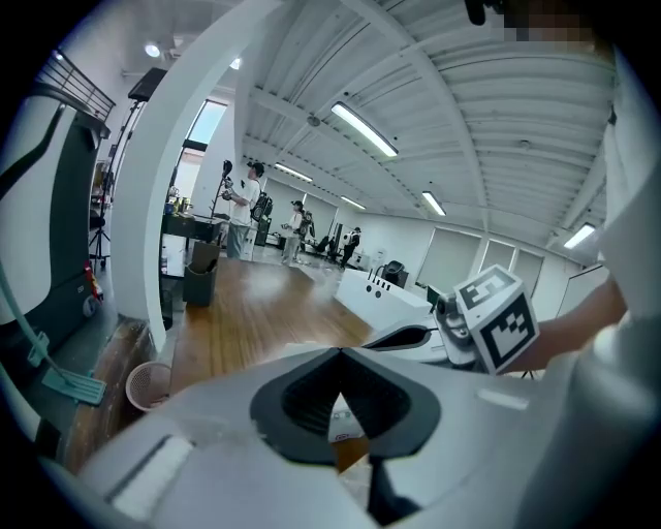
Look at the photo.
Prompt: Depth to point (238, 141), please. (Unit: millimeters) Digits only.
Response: 2772

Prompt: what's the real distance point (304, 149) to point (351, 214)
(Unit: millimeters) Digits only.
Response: 2569

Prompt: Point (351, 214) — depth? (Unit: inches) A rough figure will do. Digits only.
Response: 201

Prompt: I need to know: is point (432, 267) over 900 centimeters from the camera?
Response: no

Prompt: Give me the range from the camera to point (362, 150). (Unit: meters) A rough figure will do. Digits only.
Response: 2.52

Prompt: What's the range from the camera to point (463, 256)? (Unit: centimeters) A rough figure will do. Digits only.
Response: 356

